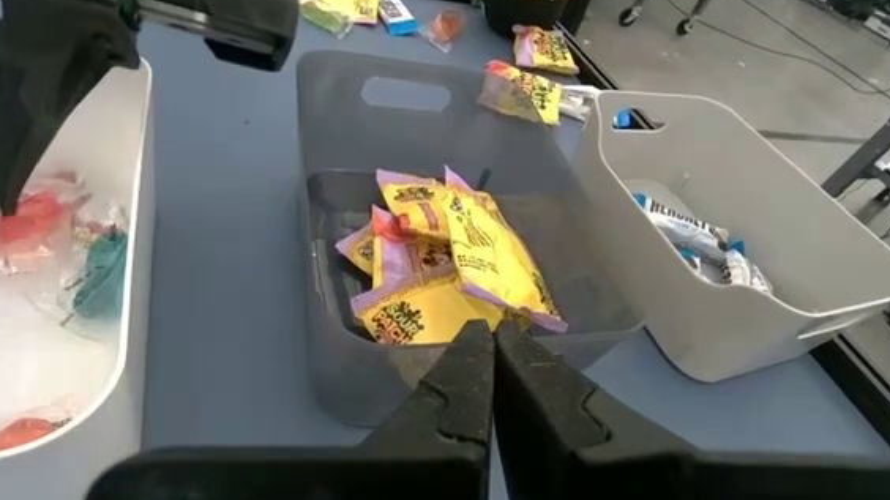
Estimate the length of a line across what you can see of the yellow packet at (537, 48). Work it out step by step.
Physical size ≈ 6.1 cm
Endpoints: (513, 44), (569, 54)
Apparent size = sqrt((569 - 513)^2 + (54 - 44)^2) = 57 px
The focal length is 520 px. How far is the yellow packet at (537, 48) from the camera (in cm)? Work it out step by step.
Distance = focal length * physical size / apparent size = 520 * 6.1 / 57 = 55.6 cm
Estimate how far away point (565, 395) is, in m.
0.072
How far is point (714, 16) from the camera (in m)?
3.714
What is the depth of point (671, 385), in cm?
29.5
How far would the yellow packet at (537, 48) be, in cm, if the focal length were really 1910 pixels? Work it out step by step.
Distance = focal length * physical size / apparent size = 1910 * 6.1 / 57 = 204.4 cm
